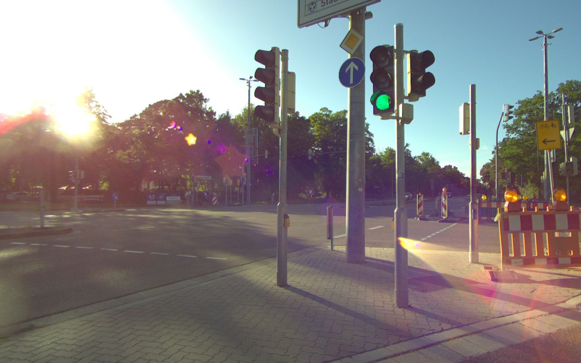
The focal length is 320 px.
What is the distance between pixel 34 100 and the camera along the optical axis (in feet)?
138

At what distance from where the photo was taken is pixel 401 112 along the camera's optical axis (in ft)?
13.1

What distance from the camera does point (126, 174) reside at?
43562 millimetres

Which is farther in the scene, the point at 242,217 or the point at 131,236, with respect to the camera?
the point at 242,217

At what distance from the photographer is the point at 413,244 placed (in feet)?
27.6

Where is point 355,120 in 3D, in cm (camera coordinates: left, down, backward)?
(-130, -119, -653)

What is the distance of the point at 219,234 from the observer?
9.88 metres

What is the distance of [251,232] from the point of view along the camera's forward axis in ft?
34.3

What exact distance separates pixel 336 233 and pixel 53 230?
878 centimetres

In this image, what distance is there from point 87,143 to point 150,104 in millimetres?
24865

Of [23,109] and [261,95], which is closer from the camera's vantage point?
[261,95]

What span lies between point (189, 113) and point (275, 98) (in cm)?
5485

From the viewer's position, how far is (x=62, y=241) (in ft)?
26.7

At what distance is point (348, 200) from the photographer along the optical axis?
6.53m

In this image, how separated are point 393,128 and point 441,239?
6209 mm

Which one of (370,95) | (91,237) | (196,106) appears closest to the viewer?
(370,95)

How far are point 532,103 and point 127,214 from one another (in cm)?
6506

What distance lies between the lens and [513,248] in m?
7.93

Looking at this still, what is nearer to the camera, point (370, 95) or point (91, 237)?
point (370, 95)

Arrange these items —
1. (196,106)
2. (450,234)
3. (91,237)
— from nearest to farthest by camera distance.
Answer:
(91,237) < (450,234) < (196,106)

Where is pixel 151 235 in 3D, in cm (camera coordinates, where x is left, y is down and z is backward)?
(407, 151, -950)

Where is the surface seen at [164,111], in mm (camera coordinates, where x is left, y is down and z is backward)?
(21747, -11723, -56169)

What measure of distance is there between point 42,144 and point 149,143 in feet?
39.8
